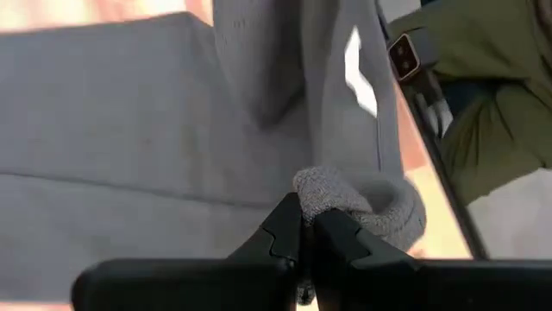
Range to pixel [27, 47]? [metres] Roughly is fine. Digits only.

0.34

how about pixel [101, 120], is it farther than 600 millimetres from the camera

no

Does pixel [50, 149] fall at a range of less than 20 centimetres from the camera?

no

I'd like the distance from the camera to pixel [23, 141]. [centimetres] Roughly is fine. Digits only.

33

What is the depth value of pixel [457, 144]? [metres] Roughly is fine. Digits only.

0.64

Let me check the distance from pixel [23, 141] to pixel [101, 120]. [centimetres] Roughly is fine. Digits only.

9

